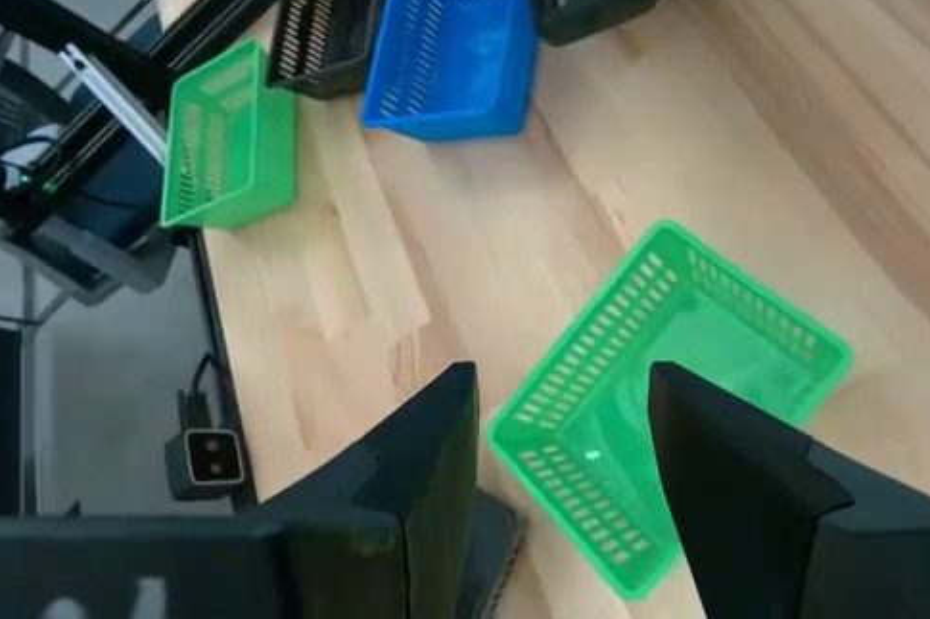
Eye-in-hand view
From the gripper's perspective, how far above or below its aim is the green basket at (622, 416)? 14.7 cm down.
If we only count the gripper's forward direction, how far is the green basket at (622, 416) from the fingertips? 21.6 cm.
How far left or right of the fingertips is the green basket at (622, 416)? 5.2 cm to the right.
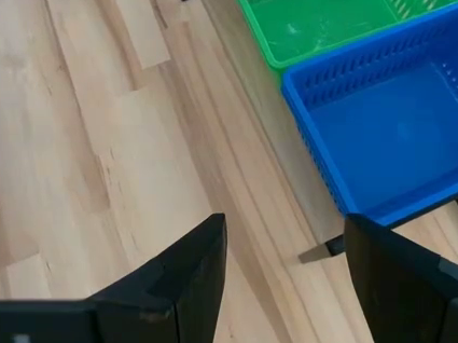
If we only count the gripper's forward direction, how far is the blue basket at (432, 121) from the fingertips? 17.6 cm.
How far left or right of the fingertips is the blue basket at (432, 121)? 12.8 cm to the right.
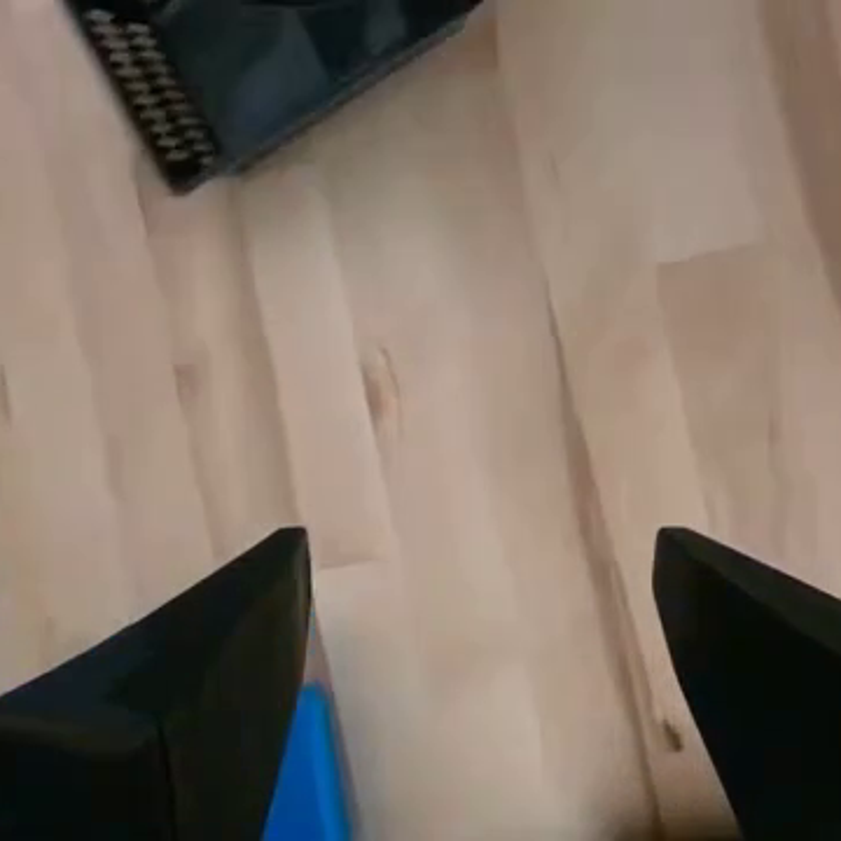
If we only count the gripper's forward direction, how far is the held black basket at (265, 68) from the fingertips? 30.1 cm.
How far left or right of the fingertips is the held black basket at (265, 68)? 8.6 cm to the left.
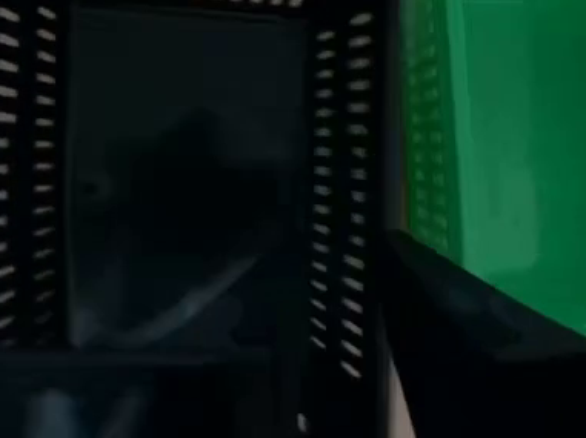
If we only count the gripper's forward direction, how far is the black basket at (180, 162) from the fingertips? 14.6 cm.
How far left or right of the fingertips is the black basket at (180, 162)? 7.5 cm to the left.
